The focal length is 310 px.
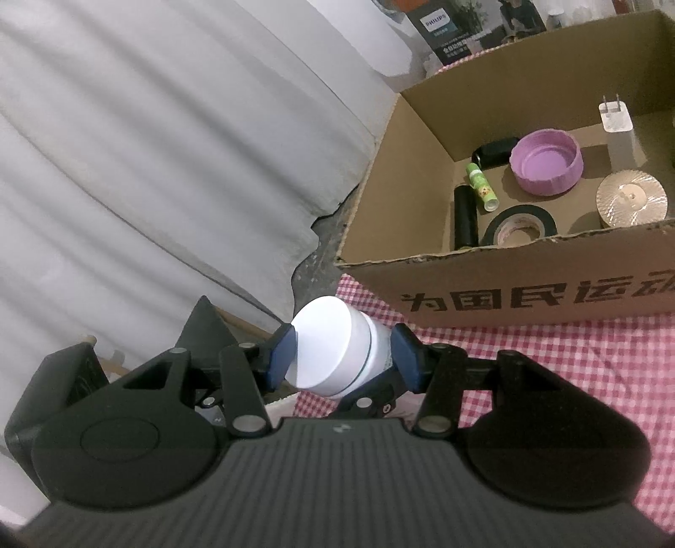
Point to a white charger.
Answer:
(616, 118)

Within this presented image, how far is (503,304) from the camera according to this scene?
18.1cm

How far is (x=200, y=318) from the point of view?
2.715ft

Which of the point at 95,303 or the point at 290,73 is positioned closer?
the point at 95,303

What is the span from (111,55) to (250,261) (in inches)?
40.89

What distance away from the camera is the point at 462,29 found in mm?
833

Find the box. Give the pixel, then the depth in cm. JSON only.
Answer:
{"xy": [527, 291], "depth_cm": 15.6}

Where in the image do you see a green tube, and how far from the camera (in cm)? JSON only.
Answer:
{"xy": [481, 181], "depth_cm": 28.7}

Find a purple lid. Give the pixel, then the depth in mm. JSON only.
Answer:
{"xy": [546, 162], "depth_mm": 247}

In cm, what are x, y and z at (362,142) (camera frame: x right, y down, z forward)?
(10.2, -56.8, 143.9)

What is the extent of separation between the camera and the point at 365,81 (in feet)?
4.373

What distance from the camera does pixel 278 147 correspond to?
4.123 feet

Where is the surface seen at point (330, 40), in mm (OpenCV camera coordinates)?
(-50, -1002, 1180)

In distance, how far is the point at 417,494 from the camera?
39mm

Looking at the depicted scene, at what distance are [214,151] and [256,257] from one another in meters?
0.453

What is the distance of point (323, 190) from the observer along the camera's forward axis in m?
1.419

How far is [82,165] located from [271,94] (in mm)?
811

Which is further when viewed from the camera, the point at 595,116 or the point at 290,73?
the point at 290,73

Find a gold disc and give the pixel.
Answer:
(631, 198)

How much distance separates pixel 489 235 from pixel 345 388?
0.191 m

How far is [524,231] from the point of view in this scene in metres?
0.235

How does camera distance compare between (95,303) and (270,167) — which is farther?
(270,167)

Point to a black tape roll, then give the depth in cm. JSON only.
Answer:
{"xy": [521, 224], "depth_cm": 23.7}
